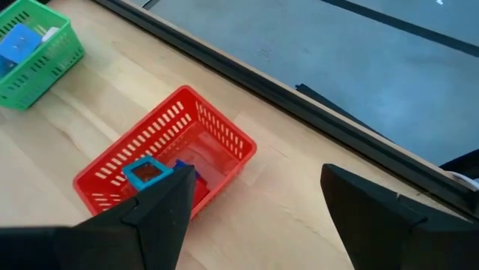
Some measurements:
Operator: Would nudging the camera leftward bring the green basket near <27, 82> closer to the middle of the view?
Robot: Yes
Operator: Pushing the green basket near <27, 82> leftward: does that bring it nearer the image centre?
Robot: No
